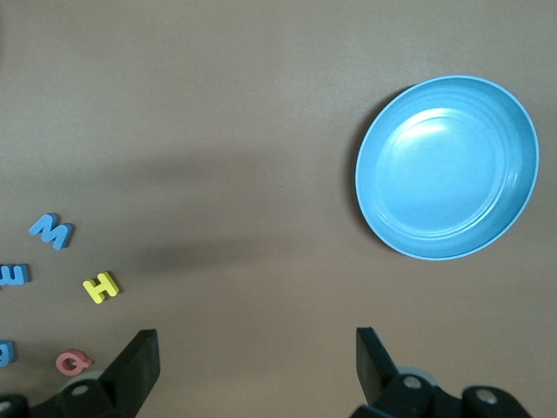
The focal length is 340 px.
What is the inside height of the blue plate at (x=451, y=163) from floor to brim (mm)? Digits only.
22
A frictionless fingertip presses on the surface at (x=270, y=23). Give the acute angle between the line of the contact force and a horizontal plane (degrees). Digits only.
90
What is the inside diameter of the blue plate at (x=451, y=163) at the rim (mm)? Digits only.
189
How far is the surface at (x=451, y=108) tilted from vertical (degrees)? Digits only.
79
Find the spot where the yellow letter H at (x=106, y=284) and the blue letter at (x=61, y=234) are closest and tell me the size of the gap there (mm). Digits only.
45
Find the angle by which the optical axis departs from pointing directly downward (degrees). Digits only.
13
